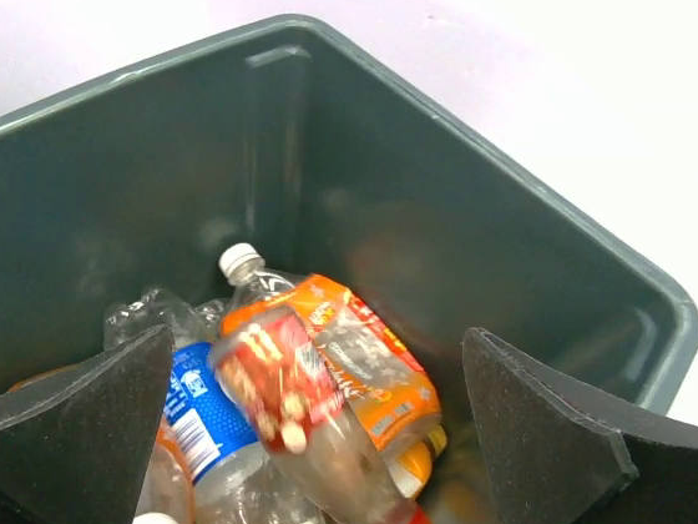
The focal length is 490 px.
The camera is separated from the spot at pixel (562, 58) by 33 cm.
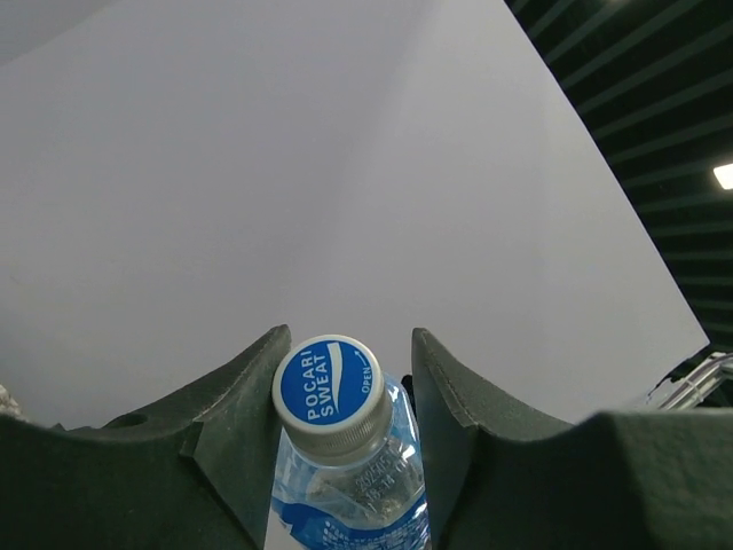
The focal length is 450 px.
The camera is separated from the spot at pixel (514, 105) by 71 cm.
